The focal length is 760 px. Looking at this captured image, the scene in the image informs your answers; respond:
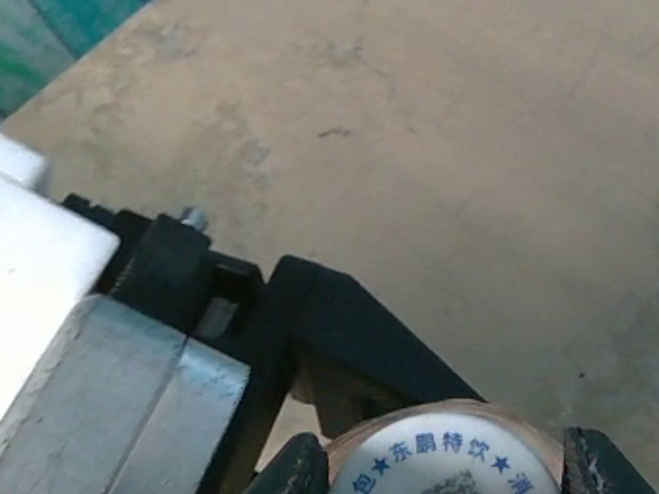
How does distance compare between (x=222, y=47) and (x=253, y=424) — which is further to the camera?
(x=222, y=47)

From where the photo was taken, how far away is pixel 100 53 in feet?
2.140

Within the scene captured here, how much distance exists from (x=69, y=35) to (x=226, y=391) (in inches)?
26.92

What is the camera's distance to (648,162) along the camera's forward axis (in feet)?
1.382

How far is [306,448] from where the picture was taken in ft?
0.278

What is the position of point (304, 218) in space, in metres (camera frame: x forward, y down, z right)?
(0.486, -0.018, -0.015)

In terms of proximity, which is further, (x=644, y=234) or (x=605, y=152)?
(x=605, y=152)

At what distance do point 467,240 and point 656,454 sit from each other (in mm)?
157

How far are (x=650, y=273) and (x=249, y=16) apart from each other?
15.01 inches

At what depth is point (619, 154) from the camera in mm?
431

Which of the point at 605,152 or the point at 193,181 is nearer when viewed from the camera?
the point at 605,152

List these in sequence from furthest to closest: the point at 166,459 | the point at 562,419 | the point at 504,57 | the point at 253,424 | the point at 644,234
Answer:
the point at 504,57, the point at 644,234, the point at 562,419, the point at 253,424, the point at 166,459

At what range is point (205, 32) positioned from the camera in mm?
622

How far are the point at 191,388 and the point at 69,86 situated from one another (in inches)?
23.42

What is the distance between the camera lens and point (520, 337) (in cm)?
39.4

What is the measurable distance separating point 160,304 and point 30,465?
0.089ft

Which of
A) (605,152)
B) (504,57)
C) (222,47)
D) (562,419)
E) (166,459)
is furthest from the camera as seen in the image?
(222,47)

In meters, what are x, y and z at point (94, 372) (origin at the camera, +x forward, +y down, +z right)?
(0.095, 0.015, -0.027)

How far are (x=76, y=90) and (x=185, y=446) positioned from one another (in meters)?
0.591

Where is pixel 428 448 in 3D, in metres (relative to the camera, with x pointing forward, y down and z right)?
(0.085, 0.022, 0.011)

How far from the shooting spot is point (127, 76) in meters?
0.624

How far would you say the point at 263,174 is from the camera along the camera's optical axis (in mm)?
518

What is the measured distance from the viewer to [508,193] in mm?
443
